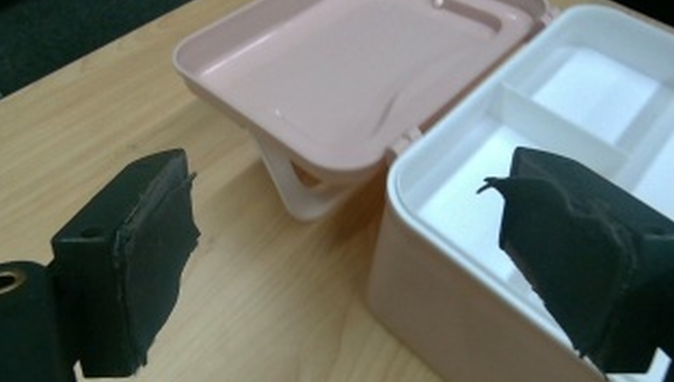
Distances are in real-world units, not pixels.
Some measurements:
Input: Please give distance of the point at (x=27, y=365) from the point at (x=407, y=171).
Output: 18.9 cm
Input: Find the depth of the point at (x=301, y=367).
Output: 28.4 cm
Input: Find the depth of the point at (x=27, y=365).
Output: 5.3 cm
